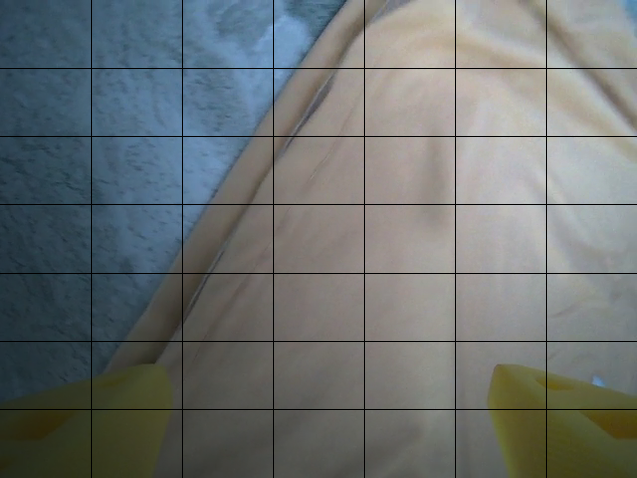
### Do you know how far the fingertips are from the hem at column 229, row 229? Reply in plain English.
The straight-line distance between the gripper tips and the hem at column 229, row 229 is 5.5 cm.

